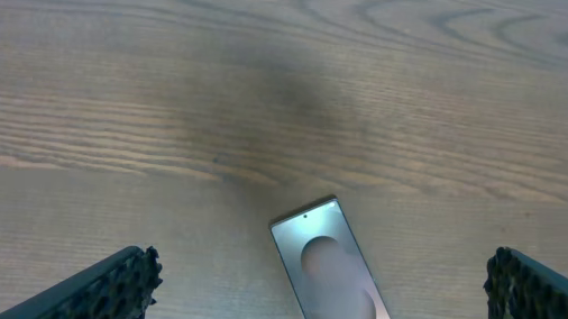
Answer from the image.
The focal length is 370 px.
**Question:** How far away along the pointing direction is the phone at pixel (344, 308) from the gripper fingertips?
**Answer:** about 17.2 cm

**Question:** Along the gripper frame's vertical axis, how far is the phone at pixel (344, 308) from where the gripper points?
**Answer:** down by 22.7 cm

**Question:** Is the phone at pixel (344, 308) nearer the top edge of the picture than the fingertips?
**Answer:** no

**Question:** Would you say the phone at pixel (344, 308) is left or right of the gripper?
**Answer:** right

